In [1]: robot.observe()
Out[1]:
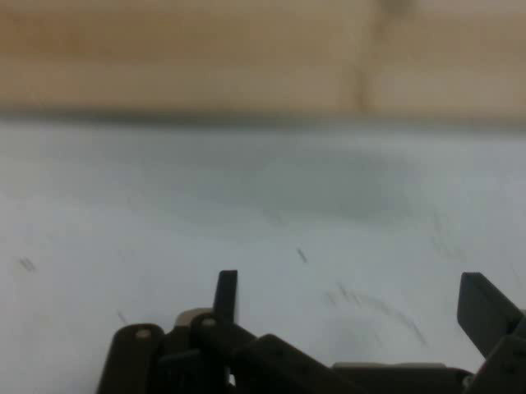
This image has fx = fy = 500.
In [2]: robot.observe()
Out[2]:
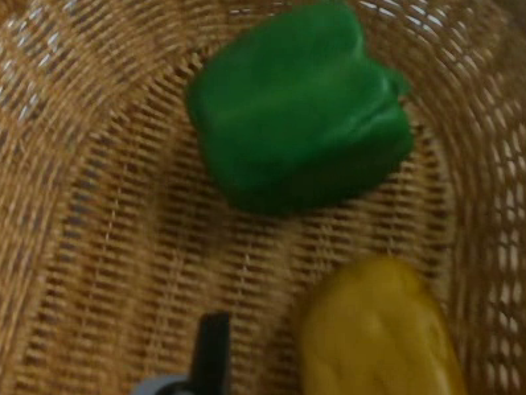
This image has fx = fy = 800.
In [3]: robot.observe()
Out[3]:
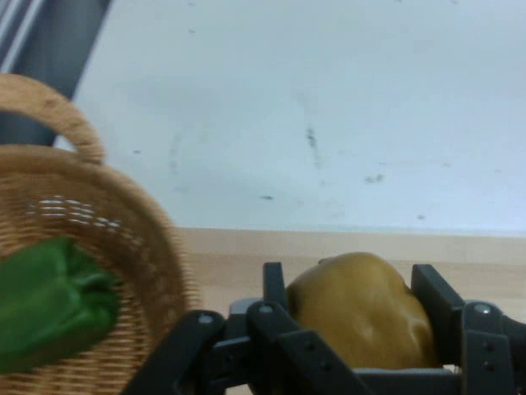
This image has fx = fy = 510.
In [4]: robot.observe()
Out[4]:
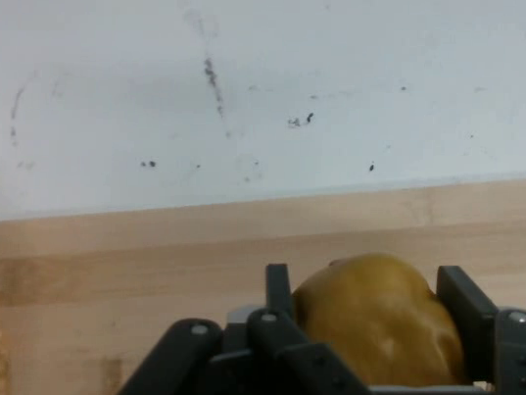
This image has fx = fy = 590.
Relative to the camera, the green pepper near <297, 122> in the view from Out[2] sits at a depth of 0.29 m.
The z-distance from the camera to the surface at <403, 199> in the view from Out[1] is 0.27 m.
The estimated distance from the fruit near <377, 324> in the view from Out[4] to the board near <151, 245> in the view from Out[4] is 0.16 m.
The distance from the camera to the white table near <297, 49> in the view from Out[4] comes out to 0.33 m.
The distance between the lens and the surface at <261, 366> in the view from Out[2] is 0.32 m.
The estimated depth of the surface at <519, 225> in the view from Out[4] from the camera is 0.27 m.
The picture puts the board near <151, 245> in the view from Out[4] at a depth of 0.28 m.
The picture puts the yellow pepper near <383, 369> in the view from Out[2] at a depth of 0.28 m.
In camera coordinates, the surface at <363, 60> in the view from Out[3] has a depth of 0.45 m.
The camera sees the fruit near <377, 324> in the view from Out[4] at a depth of 0.15 m.
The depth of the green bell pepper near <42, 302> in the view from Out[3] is 0.29 m.
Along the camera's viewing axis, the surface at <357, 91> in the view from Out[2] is 0.29 m out.
